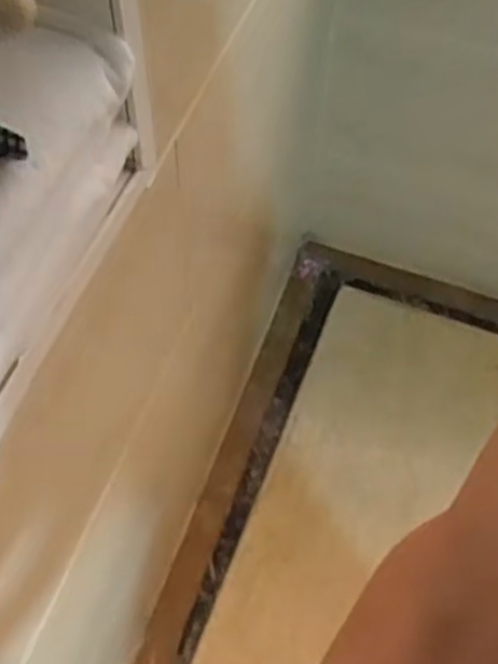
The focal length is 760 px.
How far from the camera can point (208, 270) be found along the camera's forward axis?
1.333 m

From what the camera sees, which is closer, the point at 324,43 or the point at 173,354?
the point at 324,43

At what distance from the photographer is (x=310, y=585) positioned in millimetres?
1299

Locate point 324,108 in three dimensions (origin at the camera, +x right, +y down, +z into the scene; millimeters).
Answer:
(117, -349, 1190)

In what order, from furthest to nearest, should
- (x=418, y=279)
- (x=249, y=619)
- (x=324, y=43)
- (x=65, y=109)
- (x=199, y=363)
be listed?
(x=418, y=279) → (x=199, y=363) → (x=249, y=619) → (x=324, y=43) → (x=65, y=109)

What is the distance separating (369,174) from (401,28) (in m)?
0.271

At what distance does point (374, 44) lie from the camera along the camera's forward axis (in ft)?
3.656

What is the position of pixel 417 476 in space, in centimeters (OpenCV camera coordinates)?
(29.2, 25.2, 138.7)

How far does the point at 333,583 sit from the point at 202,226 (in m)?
0.630

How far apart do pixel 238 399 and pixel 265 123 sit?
576mm

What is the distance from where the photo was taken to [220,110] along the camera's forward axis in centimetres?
108.2

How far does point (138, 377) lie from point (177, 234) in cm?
26.4

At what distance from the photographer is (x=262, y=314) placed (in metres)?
1.505

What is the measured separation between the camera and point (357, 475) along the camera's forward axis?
1390mm

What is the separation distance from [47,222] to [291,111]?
0.778 meters

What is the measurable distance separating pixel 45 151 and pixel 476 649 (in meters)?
0.330

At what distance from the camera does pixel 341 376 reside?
57.41 inches

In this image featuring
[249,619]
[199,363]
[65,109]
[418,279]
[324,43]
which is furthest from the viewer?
[418,279]

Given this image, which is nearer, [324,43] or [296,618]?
[324,43]

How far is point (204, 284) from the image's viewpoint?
1342mm

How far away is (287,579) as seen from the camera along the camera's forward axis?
1304 mm

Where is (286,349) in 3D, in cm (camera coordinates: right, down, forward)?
(7.4, 3.5, 158.5)

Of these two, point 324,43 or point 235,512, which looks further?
point 235,512
